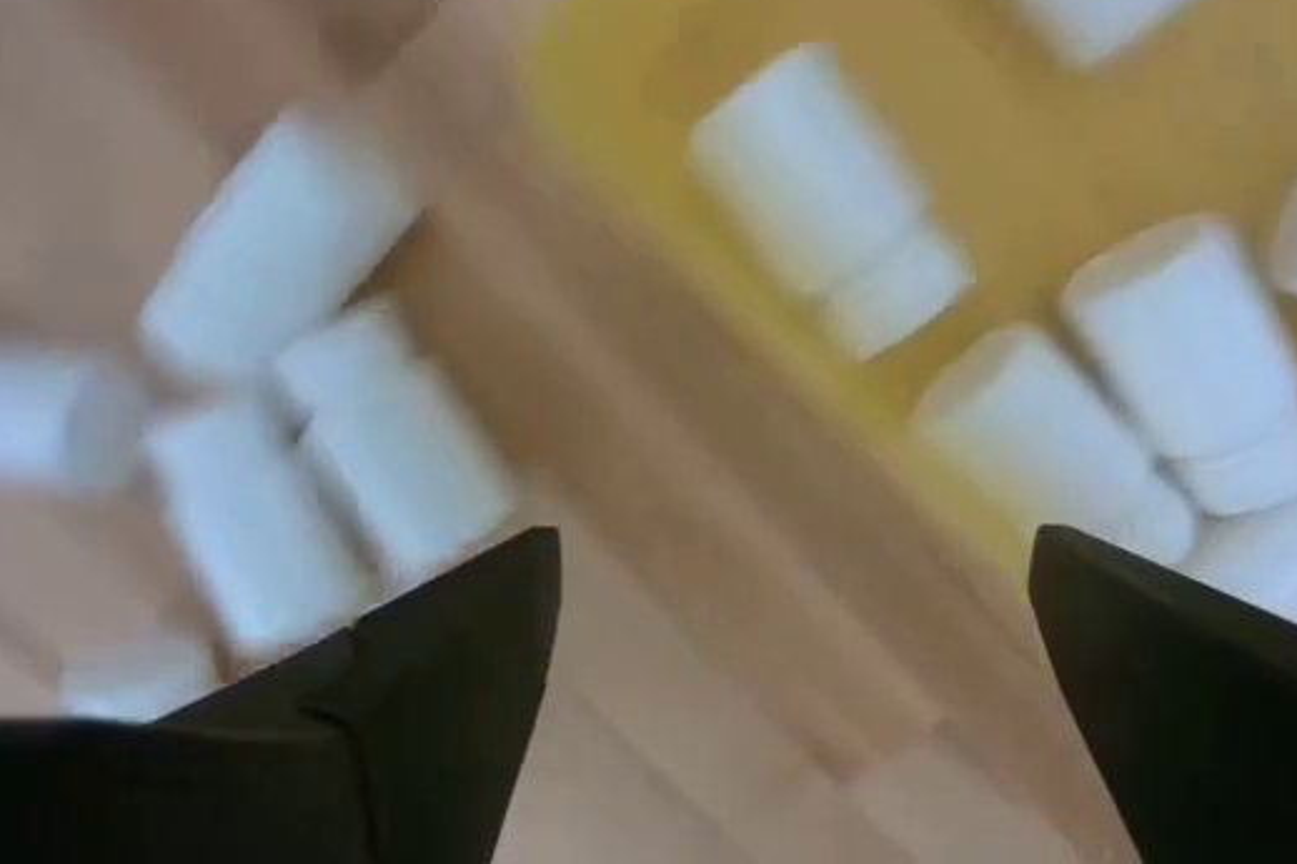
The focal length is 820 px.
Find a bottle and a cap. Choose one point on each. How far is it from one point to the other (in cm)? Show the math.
Bottle: at (1015, 416), depth ≈ 19.8 cm
Cap: at (900, 291), depth ≈ 19.5 cm
Gap in the image plane ≈ 4.2 cm
Depth gap = 19.8 - 19.5 = 0.3 cm
Distance = √(gap in the image plane² + depth gap²) = √(4.2² + 0.3²) = 4.2 cm
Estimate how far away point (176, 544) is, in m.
0.268
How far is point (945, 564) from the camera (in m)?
0.252
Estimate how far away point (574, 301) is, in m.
0.239
